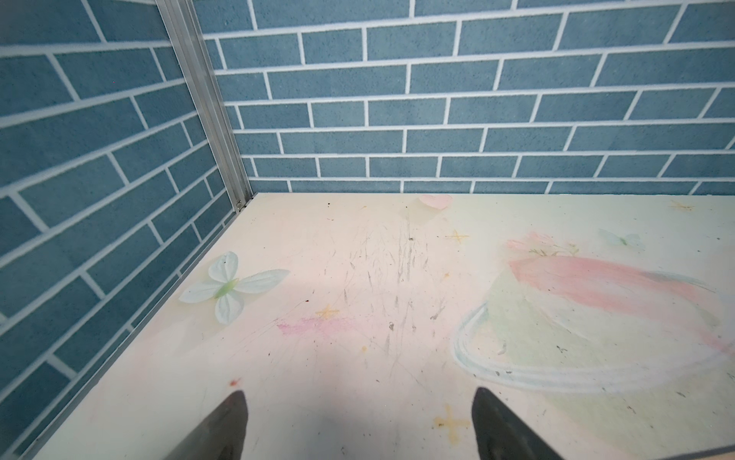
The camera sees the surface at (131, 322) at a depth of 0.316 metres.
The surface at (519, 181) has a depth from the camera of 0.448 metres.
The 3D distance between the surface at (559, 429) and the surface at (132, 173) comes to 0.478 metres.
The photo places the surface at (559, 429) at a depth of 0.176 metres.
